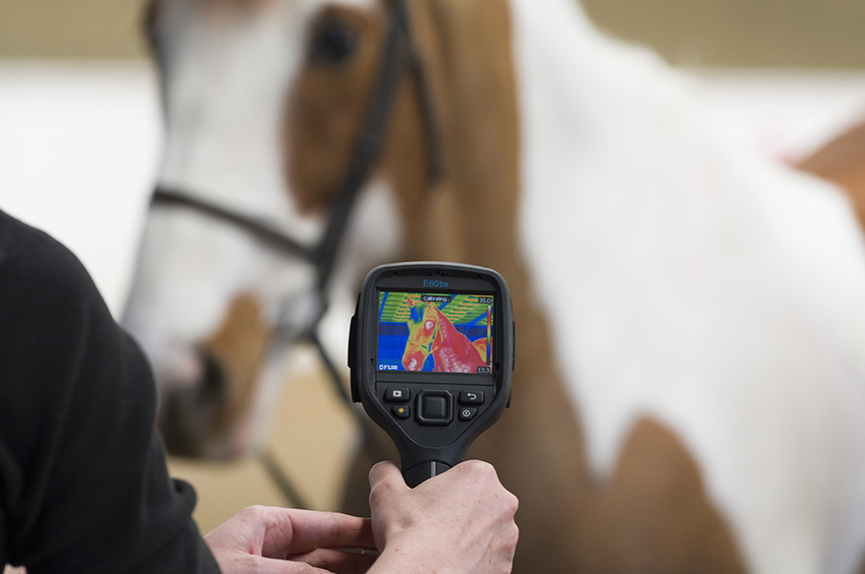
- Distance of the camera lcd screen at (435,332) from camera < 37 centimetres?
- Nope.
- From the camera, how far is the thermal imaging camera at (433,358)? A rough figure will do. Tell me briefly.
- Approximately 67 centimetres.
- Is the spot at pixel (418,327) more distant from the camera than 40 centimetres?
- Yep.
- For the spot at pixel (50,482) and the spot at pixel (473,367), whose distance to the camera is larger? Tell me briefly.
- Farther: the spot at pixel (473,367)
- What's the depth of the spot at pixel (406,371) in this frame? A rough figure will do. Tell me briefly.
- Looks like 66 centimetres.
